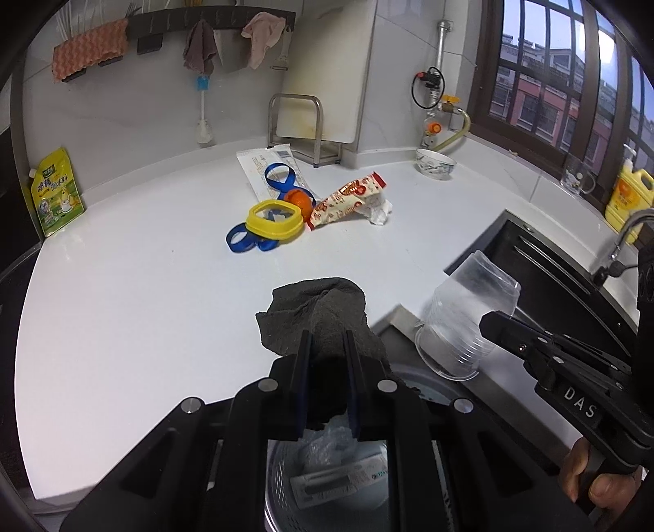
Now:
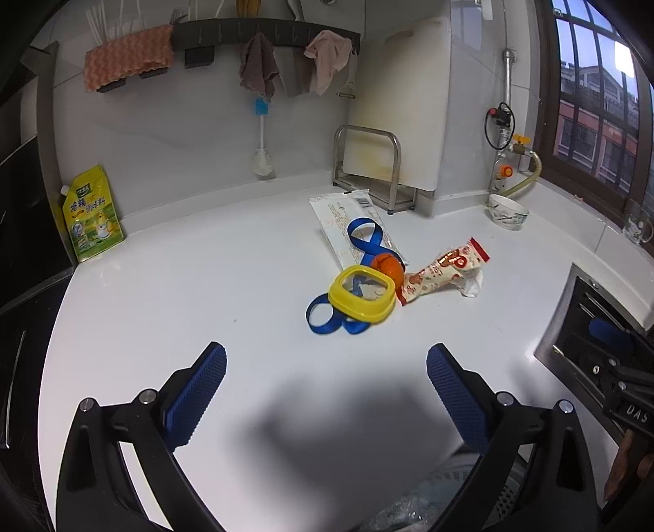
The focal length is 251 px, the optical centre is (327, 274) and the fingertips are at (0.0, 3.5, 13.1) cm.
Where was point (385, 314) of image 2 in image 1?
[291, 234]
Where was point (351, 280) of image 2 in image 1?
[267, 212]
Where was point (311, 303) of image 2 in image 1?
[231, 229]
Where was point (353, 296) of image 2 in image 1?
[264, 221]
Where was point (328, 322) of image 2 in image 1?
[241, 240]
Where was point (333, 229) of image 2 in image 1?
[254, 175]
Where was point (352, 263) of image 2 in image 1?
[267, 199]
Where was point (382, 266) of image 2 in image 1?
[292, 199]
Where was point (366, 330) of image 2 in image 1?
[276, 247]
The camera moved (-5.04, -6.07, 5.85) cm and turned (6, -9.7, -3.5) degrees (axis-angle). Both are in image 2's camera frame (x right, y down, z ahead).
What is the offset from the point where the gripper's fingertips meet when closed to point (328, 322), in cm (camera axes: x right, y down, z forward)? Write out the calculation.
In image 1: (241, 240)
Lens distortion: small
Without the rotation = (241, 240) rotated by (-6, 9.7, 3.5) degrees = (288, 264)
Disparity in y = 264 - 322 = -58 px
Pixels from centre = 264 - 274 = -10 px
Depth = (focal length * move down - pixels from centre * move ahead) / disparity = (251 * (-6.07) - (-10) * 5.85) / (-58) = (-1523.57 - (-58.5)) / (-58) = -1465.07 / (-58) = 25.3 cm
Right of the camera = (x - centre x) * depth / focal length = (328 - 327) * 25.3 / 251 = 0.1 cm
Down from the camera = (y - centre y) * depth / focal length = (322 - 274) * 25.3 / 251 = 4.8 cm
From the fingertips = (right, down, depth) - fingertips = (0.1, 4.8, 25.3) - (0.0, 3.5, 13.1) = (0.1, 1.3, 12.2) cm
Would closing now pinch that exact spot? no
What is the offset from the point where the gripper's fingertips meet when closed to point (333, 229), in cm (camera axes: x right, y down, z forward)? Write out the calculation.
In image 1: (254, 175)
Lens distortion: too large to triangulate
Estimated depth: about 33.3 cm
Right of the camera: about 0.9 cm
Down from the camera: about -6.1 cm
From the fingertips = (right, down, depth) - fingertips = (0.9, -6.1, 33.3) - (0.0, 3.5, 13.1) = (0.9, -9.6, 20.2) cm
Would closing now pinch that exact spot? no
